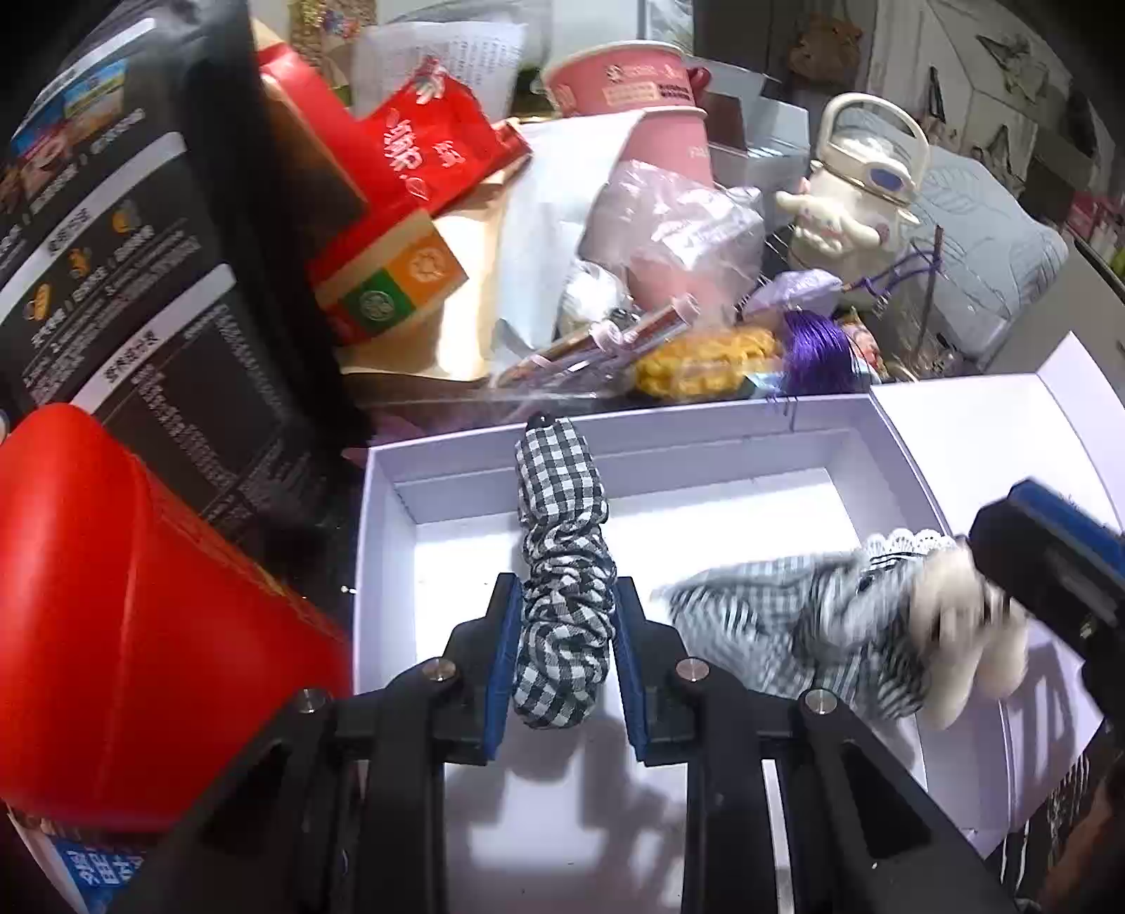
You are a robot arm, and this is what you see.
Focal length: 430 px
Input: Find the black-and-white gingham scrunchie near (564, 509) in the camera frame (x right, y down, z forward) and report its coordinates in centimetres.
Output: [0.1, 1.0, 12.1]
